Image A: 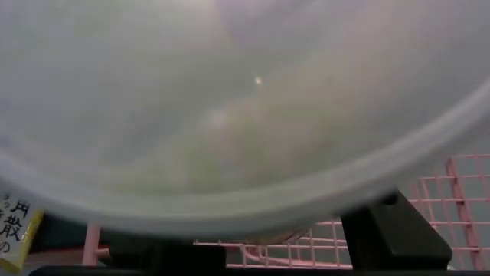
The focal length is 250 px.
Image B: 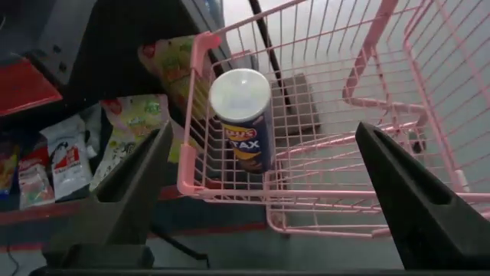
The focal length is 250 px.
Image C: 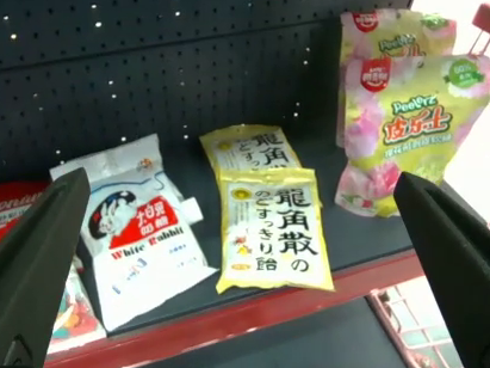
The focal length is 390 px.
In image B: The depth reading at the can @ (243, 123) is 27.9 cm.
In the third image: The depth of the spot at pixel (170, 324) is 41.7 cm.
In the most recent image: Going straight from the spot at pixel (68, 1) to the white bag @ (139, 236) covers 28.0 cm.
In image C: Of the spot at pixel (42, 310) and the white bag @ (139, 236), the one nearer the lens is the spot at pixel (42, 310).
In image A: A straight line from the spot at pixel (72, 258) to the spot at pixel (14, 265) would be 8.1 cm long.
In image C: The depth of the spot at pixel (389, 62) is 45.9 cm.
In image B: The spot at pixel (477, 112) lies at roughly 96.9 cm from the camera.
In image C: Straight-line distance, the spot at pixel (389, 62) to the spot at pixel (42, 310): 45.7 cm.
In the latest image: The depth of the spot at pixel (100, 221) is 44.8 cm.
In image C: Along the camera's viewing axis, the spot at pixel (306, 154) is 62.0 cm out.
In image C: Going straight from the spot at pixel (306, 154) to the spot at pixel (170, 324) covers 33.4 cm.
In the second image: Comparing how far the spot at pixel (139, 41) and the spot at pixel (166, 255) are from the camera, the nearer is the spot at pixel (139, 41).
